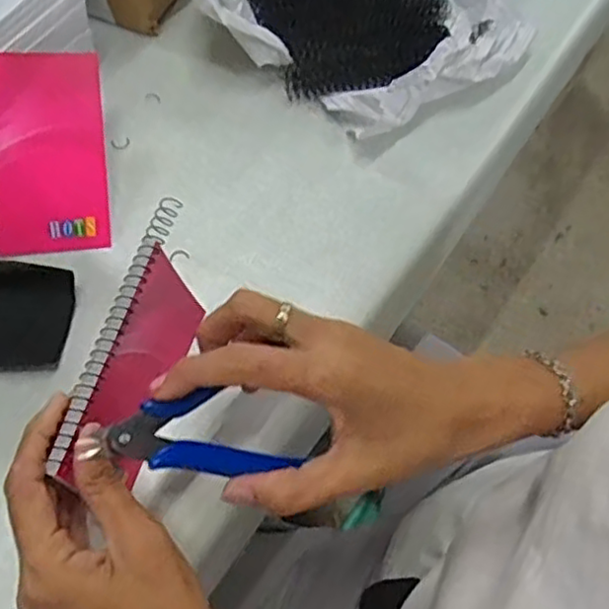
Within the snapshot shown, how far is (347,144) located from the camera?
19.45 inches

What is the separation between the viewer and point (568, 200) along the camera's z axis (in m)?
1.593

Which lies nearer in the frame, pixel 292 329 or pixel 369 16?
pixel 292 329

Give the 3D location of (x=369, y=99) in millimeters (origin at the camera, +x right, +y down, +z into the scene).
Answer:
(48, -152, 494)

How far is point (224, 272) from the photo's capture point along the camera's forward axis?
0.443 meters

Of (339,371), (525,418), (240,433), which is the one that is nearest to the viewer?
(339,371)

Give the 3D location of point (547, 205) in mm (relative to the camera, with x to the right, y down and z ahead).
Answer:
(563, -231, 1579)

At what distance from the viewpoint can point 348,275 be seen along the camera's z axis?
0.449 meters

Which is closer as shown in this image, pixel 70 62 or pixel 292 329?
pixel 292 329

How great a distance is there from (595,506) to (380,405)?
9.4 centimetres

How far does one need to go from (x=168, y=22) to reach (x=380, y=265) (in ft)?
0.899

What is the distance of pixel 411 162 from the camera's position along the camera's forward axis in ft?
1.608

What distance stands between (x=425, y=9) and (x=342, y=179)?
0.636ft

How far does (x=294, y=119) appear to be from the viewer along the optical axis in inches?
19.90

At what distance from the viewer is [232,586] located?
0.551 metres

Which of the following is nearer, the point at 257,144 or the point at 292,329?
the point at 292,329

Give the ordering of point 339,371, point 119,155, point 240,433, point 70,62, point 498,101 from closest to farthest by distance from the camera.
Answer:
point 339,371 < point 240,433 < point 70,62 < point 119,155 < point 498,101

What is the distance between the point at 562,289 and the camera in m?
1.435

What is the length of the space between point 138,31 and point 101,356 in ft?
1.056

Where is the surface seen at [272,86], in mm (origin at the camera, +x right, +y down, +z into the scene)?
(-25, -170, 516)

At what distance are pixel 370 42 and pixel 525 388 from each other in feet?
1.080

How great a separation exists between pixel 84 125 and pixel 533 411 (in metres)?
0.332

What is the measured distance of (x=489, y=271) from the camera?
57.76 inches
